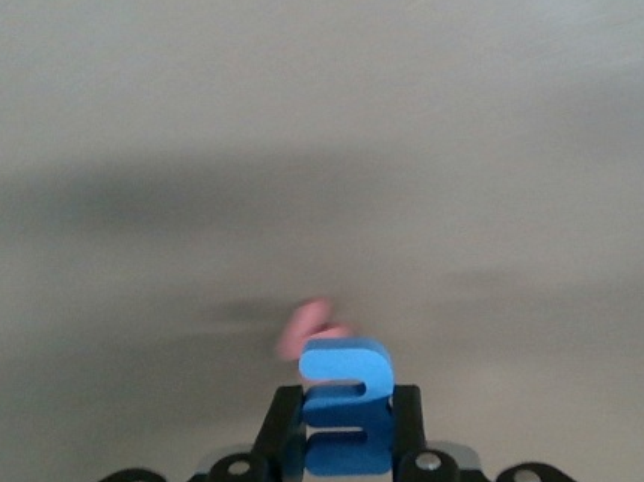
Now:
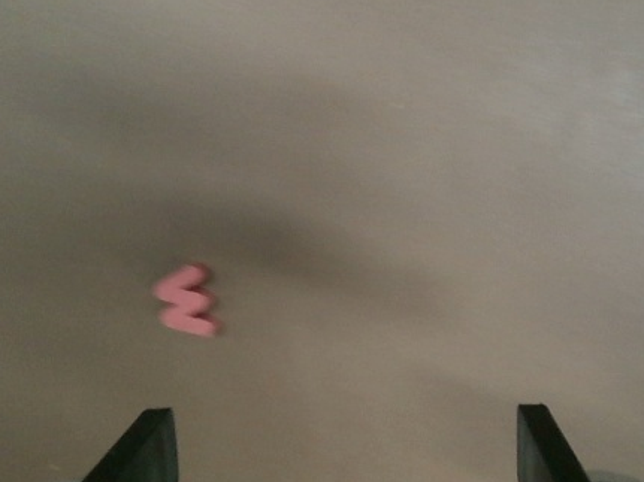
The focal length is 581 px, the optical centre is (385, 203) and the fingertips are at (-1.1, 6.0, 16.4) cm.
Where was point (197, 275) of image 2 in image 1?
[320, 306]
